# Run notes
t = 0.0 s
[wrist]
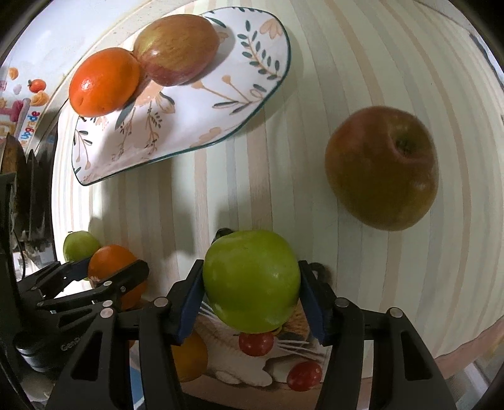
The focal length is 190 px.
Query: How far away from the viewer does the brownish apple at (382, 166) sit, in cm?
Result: approx. 6.4 centimeters
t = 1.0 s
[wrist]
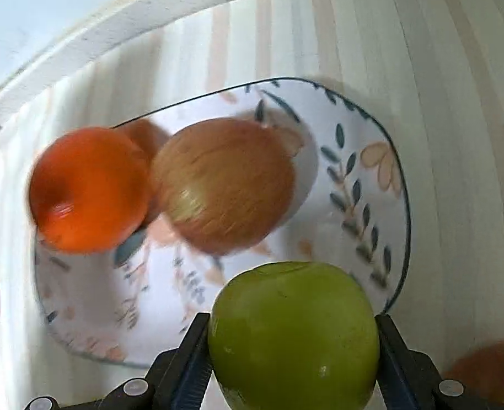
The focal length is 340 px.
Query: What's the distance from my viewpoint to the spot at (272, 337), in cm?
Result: approx. 8.4 centimeters
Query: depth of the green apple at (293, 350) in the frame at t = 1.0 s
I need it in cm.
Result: approx. 8.1 centimeters
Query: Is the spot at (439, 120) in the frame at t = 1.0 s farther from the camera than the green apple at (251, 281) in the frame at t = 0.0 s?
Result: yes
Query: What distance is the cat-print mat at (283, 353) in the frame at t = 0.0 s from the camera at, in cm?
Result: approx. 13.2 centimeters
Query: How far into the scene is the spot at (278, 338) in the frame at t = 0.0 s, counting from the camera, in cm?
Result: approx. 13.2 centimeters
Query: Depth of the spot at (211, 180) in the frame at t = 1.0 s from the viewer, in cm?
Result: approx. 13.9 centimeters
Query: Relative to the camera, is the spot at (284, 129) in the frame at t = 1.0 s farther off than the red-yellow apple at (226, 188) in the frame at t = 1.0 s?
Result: yes
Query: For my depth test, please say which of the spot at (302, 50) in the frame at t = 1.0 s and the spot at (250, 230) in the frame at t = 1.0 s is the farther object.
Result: the spot at (302, 50) in the frame at t = 1.0 s
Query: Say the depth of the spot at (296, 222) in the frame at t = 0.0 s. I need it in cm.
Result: approx. 12.7 centimeters
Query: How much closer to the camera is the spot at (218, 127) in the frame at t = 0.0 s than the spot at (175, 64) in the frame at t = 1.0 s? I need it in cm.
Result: 13.6 centimeters
